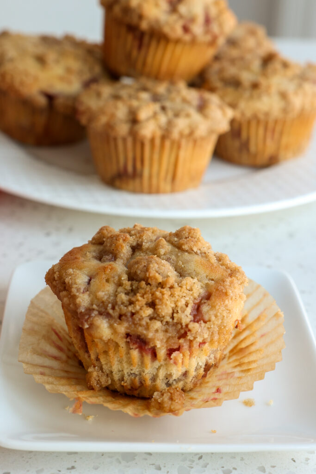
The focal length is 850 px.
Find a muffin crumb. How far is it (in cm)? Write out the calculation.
Position in the image: (168, 400)
Endpoints: (151, 402), (184, 398)
Apparent size = sqrt((184 - 151)^2 + (402 - 398)^2) = 33 px
Actual size: about 1.4 cm
Depth = focal length * actual size / apparent size = 850 * 1.4 / 33 = 36.1 cm
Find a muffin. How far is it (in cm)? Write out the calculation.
Position in the image: (147, 308)
Endpoints: (46, 283), (237, 324)
Apparent size = sqrt((237 - 46)^2 + (324 - 283)^2) = 195 px
Actual size: about 8.1 cm
Depth = focal length * actual size / apparent size = 850 * 8.1 / 195 = 35.3 cm
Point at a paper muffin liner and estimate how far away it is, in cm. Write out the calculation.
Position in the image: (210, 392)
Endpoints: (20, 359), (280, 354)
Apparent size = sqrt((280 - 20)^2 + (359 - 354)^2) = 260 px
Actual size: about 11.3 cm
Depth = focal length * actual size / apparent size = 850 * 11.3 / 260 = 36.9 cm
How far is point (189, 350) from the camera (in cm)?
34.8
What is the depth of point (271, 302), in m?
0.400
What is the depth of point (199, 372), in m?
0.360
